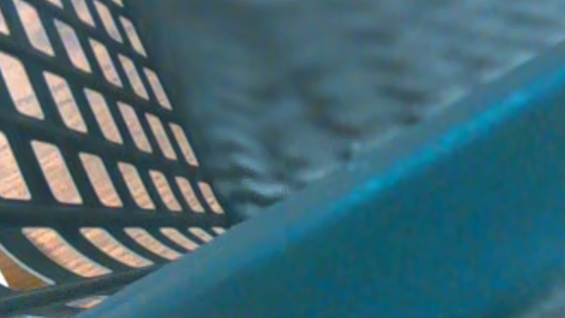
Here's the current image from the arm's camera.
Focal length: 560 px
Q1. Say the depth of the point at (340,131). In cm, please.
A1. Roughly 30.4 cm from the viewpoint.

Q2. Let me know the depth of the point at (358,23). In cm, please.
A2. I'd say 31.3 cm.

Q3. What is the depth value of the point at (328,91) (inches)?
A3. I'd say 12.2 in.

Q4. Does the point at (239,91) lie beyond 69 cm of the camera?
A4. No.

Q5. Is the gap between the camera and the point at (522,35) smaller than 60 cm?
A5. Yes.

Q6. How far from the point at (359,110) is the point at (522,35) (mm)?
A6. I'd say 93 mm.

